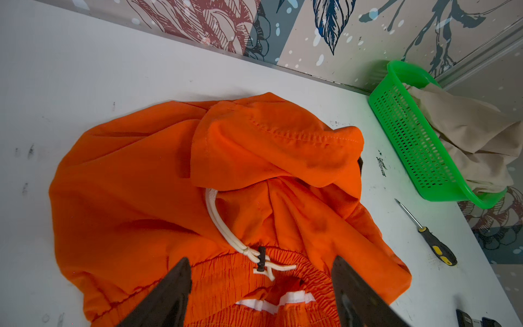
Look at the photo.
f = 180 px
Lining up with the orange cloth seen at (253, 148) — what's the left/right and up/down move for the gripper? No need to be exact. left: 1 cm, then up: 1 cm
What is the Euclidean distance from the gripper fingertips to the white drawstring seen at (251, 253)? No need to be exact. roughly 11 cm
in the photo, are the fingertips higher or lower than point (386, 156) lower
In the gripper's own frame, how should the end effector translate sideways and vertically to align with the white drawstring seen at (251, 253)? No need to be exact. left: 1 cm, then down: 8 cm
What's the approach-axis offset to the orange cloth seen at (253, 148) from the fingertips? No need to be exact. roughly 12 cm
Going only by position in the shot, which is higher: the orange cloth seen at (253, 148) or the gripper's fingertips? the orange cloth seen at (253, 148)
